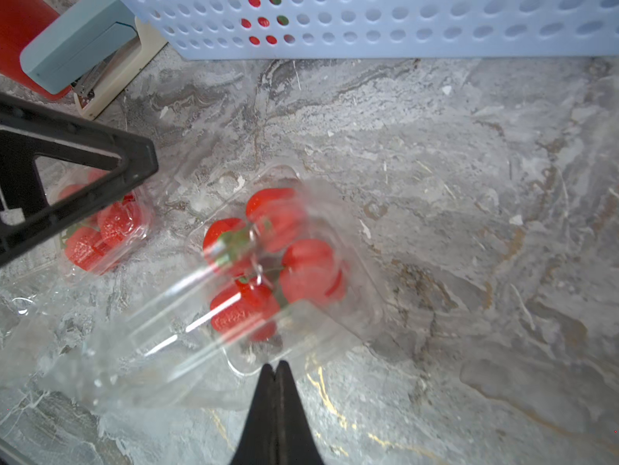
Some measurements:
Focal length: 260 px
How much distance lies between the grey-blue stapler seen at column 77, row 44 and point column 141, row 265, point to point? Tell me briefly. Estimated: 0.198 m.
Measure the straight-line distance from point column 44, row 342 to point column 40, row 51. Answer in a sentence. They're about 0.267 m apart.
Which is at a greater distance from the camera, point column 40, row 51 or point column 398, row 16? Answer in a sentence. Point column 40, row 51 lies farther out.
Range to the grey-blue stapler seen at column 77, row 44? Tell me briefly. Approximately 0.211 m.
